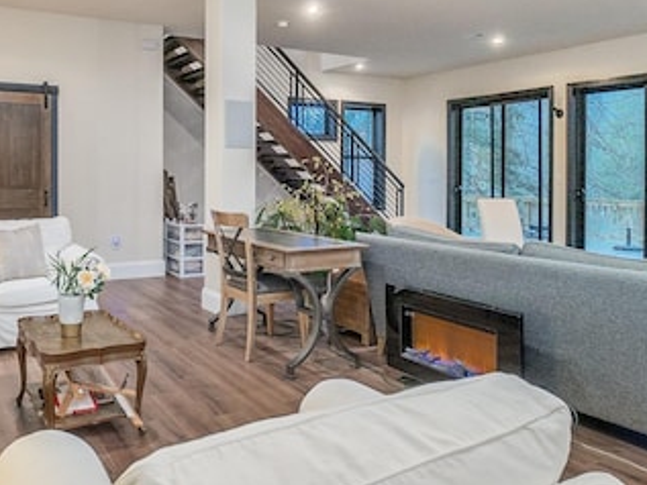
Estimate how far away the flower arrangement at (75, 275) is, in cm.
291.4
